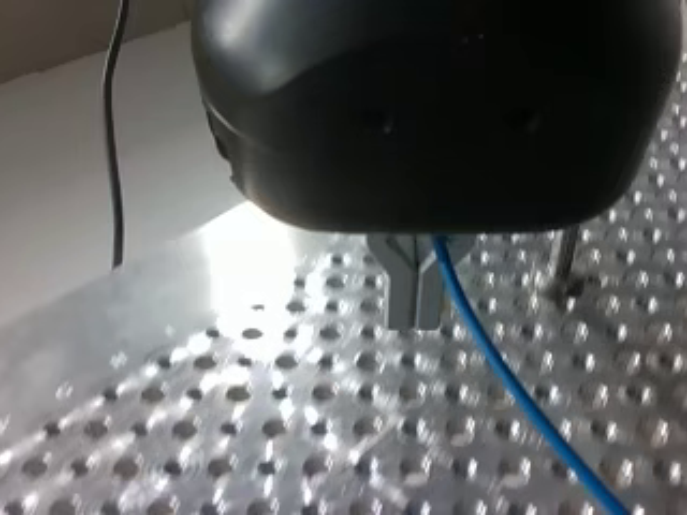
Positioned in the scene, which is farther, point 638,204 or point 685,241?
point 638,204

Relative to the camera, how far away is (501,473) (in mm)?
184

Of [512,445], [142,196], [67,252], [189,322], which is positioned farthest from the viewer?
[142,196]

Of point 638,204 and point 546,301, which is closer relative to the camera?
point 546,301

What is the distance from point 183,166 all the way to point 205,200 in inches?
7.36

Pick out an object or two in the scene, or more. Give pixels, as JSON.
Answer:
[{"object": "blue cable", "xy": [512, 387]}]

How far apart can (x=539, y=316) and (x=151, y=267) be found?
0.156 m

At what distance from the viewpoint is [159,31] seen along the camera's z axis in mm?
2568

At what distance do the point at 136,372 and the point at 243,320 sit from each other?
41 mm

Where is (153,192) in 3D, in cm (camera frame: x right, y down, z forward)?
(-47.6, -16.4, 166.0)

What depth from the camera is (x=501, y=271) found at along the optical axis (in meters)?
0.254

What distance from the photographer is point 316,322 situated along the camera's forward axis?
239mm

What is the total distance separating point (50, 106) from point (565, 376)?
2.171 meters

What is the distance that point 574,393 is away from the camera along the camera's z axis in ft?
0.670

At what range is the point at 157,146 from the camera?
72.58 inches

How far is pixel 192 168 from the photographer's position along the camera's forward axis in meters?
1.743

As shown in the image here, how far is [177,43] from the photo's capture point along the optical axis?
2438 mm

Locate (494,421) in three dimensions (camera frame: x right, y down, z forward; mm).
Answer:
(46, 50, 198)
